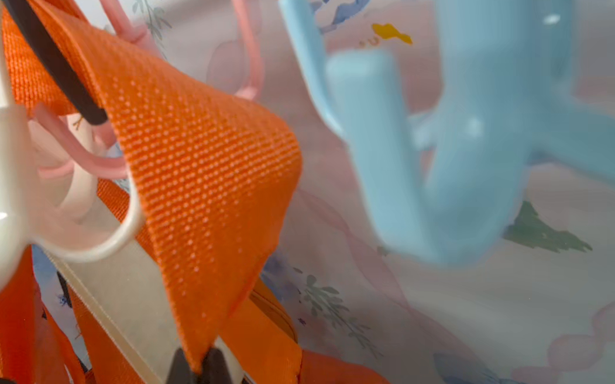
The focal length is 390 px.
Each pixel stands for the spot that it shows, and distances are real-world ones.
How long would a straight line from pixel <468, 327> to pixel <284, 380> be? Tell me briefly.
My estimate is 23.0 centimeters.
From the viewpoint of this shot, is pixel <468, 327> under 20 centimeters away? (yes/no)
No
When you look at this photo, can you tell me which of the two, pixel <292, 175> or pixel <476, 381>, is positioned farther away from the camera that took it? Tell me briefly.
Pixel <476, 381> is the farther one.
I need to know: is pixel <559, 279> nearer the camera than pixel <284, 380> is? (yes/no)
No
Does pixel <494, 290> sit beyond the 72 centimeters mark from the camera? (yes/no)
No
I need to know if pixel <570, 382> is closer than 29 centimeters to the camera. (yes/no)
No
